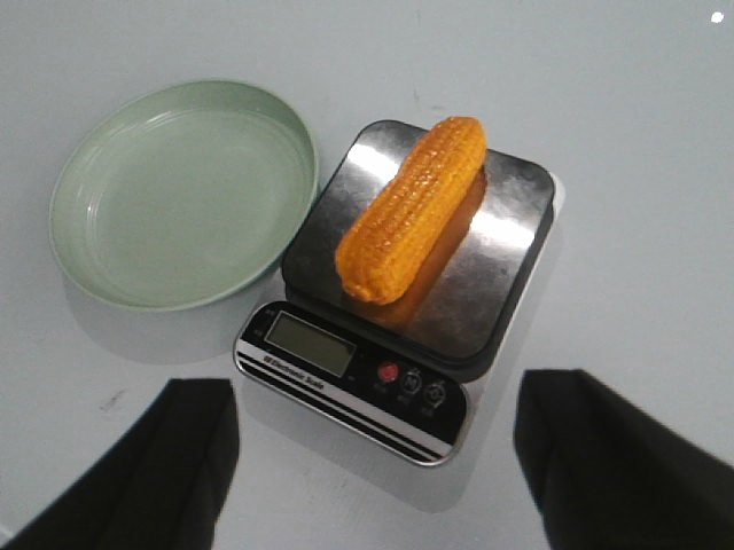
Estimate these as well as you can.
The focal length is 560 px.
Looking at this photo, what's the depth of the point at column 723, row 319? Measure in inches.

Estimated at 13.2 inches.

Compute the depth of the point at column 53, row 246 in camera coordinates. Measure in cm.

Roughly 39.3 centimetres.

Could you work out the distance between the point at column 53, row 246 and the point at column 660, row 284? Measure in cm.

They're about 40.0 centimetres apart.

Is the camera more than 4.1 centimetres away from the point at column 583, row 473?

Yep.

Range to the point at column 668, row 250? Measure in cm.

It's roughly 35.9 centimetres from the lens.

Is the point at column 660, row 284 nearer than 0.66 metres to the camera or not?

Yep.

